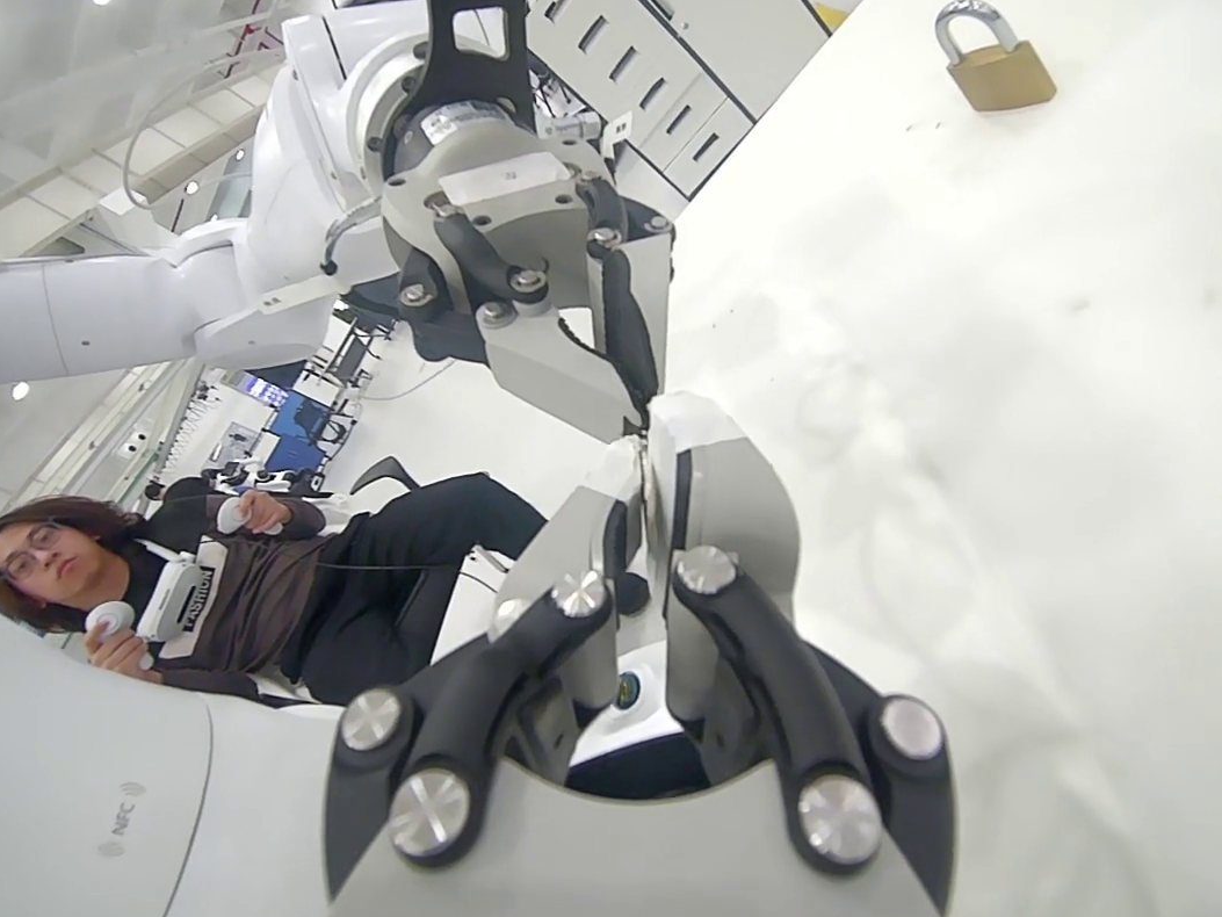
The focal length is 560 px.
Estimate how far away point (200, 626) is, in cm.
125.6
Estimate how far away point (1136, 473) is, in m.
0.168
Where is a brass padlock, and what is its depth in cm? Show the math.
Position in the image: (999, 78)
Edge pixels: (954, 80), (1017, 39)
Size in the image = √((1017 − 954)² + (80 − 39)²) = 75 px
True size ≈ 3.6 cm
Distance from the camera = focal length × true size ÷ size in the image = 560 × 3.6 ÷ 75 = 26.9 cm
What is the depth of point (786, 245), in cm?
38.5
